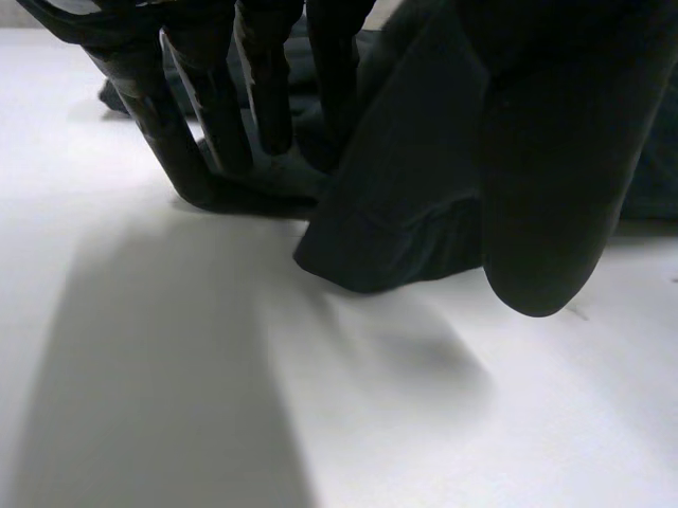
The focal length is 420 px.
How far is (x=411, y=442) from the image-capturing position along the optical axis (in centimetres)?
18.1

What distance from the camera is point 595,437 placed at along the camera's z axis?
0.195m

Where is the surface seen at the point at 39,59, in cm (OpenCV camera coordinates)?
(-32.9, -21.7, 45.2)

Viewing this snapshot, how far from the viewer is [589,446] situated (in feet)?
0.628

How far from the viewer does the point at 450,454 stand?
17.9 centimetres

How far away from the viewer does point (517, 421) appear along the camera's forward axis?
0.639 feet

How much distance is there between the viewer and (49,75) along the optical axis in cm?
41.9

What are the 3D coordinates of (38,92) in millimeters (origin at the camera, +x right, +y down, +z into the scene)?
(-283, -155, 387)

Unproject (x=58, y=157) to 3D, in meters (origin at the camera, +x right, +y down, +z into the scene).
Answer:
(-0.206, -0.074, 0.301)

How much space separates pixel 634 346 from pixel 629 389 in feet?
0.114

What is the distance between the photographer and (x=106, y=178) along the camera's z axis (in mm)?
290

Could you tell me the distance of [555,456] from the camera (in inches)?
7.28

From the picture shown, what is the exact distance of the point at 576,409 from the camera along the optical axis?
20.4 centimetres
